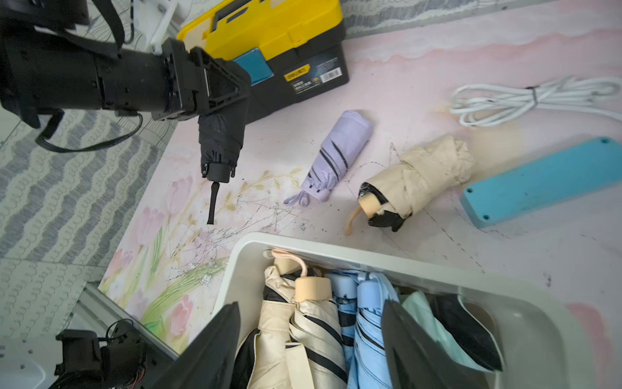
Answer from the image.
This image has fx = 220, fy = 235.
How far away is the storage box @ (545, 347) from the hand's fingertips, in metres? around 0.181 m
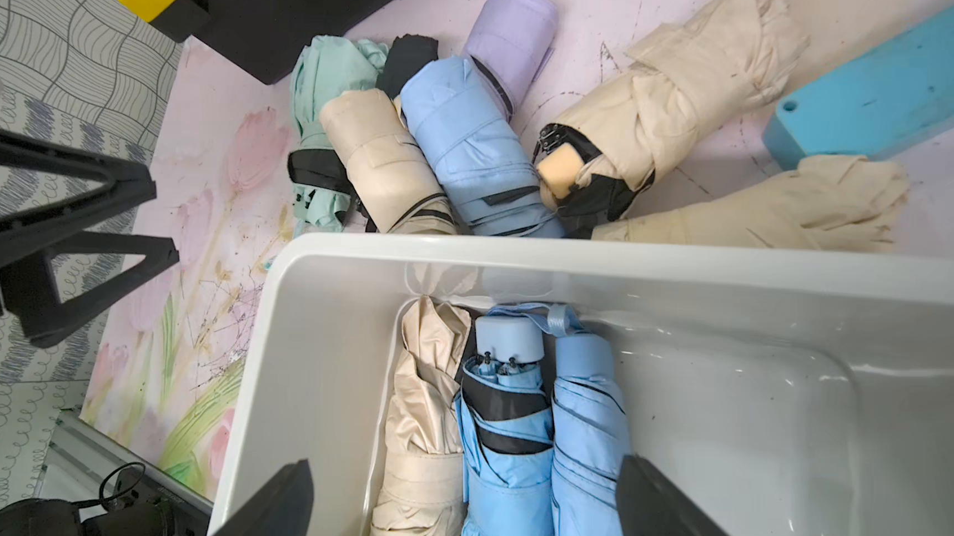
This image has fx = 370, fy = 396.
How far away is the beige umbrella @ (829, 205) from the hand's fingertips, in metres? around 0.212 m
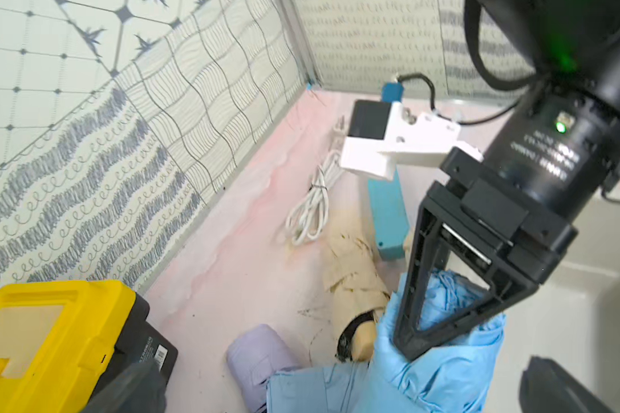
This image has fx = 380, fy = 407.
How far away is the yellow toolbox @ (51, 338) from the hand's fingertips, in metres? around 0.417 m
